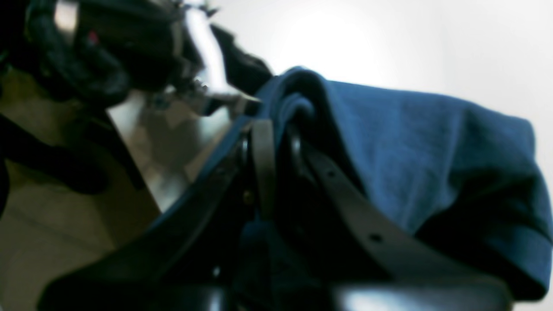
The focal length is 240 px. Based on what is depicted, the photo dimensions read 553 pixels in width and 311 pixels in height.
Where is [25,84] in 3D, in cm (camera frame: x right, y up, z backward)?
(-111.2, 31.3, -102.4)

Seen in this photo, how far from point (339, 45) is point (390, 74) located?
0.060 meters

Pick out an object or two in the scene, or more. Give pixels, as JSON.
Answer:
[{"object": "t-shirt", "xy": [411, 150]}]

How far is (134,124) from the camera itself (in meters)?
0.219

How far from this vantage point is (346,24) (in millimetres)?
248

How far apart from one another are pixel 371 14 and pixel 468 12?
0.114 meters

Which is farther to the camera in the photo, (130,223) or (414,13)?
(130,223)

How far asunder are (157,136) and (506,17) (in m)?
0.398

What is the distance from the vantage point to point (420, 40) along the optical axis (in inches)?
9.85

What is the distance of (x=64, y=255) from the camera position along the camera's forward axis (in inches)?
36.09

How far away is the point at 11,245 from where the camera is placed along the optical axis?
0.915 metres

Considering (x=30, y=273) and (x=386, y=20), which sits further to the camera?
(x=30, y=273)

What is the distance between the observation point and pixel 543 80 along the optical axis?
0.253 m

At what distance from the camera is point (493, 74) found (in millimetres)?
250

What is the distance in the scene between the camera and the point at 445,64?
0.813 feet

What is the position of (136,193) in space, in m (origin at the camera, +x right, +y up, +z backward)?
(-0.579, -0.154, -0.970)

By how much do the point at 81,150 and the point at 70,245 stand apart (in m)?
0.380

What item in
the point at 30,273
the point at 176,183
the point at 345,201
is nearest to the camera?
the point at 345,201
